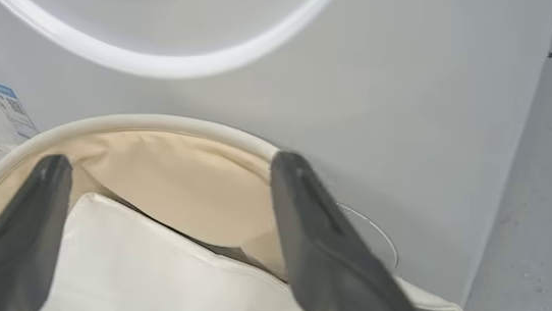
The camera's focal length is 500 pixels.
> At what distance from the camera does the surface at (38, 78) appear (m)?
0.519
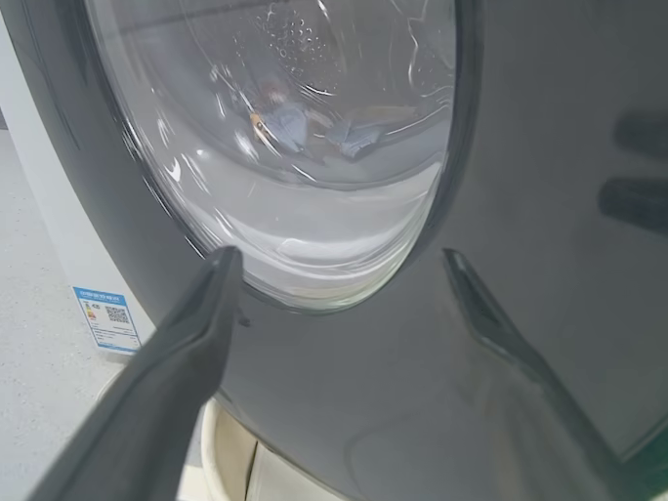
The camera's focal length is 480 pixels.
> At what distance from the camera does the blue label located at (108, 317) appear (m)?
0.611
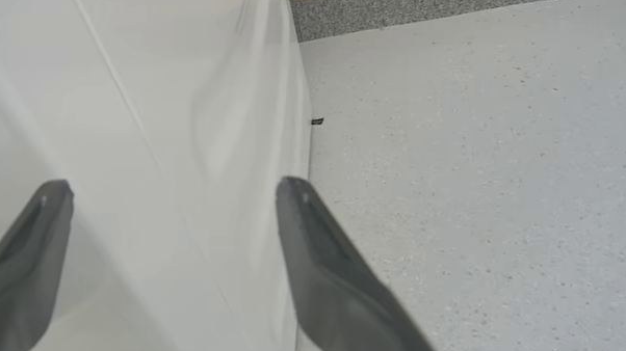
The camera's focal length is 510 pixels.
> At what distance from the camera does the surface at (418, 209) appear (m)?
0.603
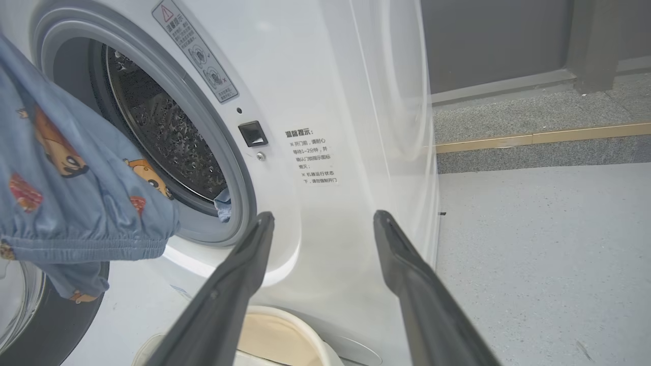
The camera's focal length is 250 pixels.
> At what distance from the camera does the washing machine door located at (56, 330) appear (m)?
0.385
